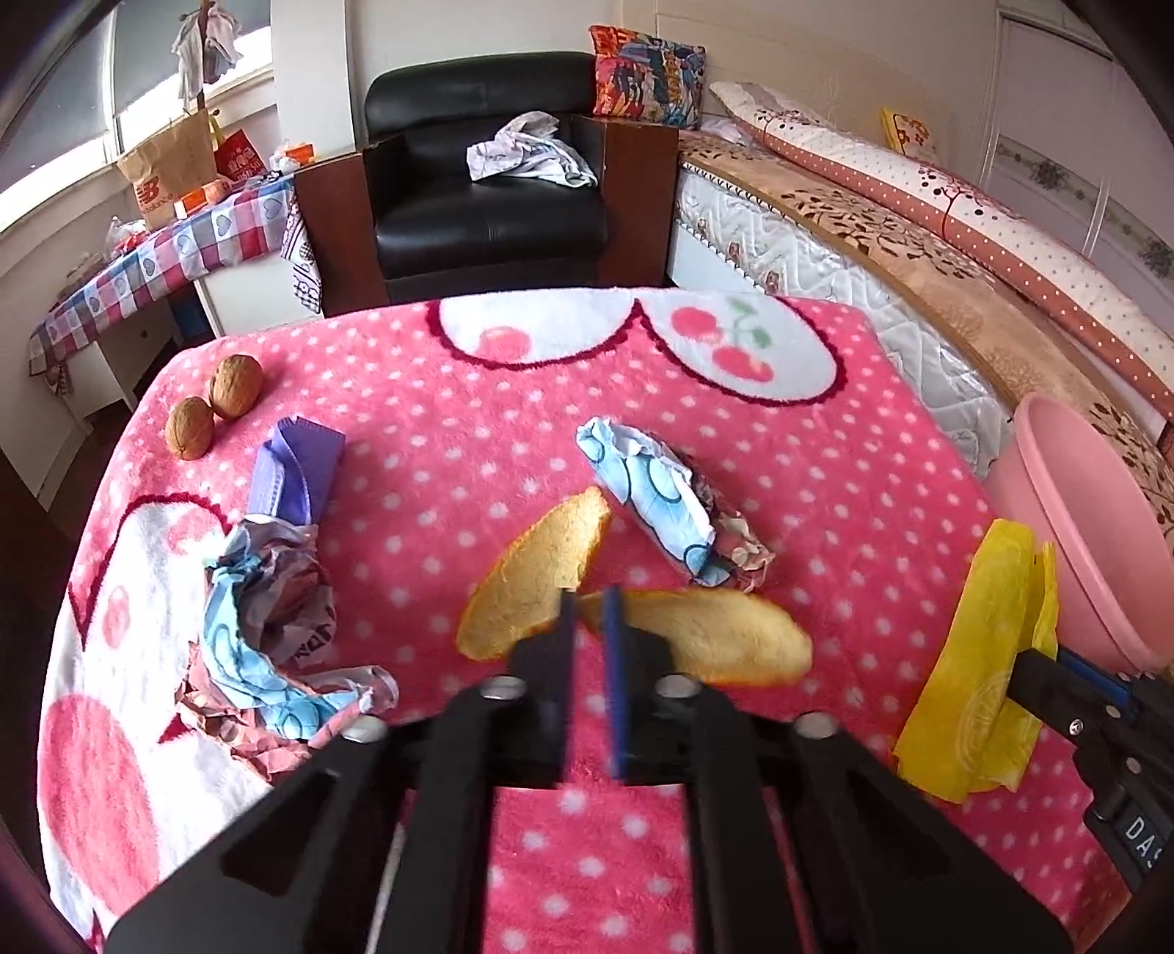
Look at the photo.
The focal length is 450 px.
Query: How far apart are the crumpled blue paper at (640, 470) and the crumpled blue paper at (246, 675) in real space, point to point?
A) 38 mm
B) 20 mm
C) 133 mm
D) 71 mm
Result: C
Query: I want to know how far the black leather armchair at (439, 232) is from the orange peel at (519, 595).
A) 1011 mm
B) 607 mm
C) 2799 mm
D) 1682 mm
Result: A
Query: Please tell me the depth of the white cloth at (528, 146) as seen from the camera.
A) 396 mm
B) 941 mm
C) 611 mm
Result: B
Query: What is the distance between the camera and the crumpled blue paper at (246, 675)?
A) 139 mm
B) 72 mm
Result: B
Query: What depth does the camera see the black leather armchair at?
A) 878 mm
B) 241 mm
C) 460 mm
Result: A
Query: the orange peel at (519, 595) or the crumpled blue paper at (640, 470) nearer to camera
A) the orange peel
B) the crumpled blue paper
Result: A
